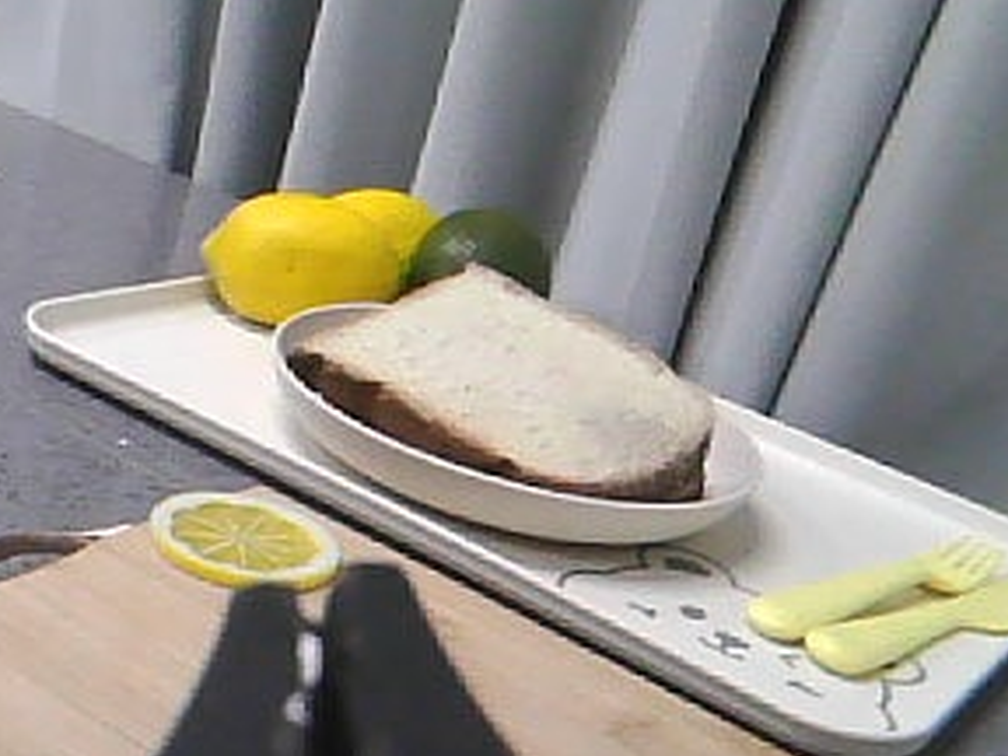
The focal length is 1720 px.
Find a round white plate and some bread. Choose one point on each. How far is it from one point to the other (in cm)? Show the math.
Round white plate: pixel (481, 498), depth ≈ 58.7 cm
Bread: pixel (481, 376), depth ≈ 63.9 cm
Offset in the image plane ≈ 3.8 cm
Depth offset = 63.9 − 58.7 = 5.2 cm
Distance = √(offset in the image plane² + depth offset²) = √(3.8² + 5.2²) = 6.4 cm
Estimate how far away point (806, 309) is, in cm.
83.1
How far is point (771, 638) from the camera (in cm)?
57.6
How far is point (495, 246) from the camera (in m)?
0.787
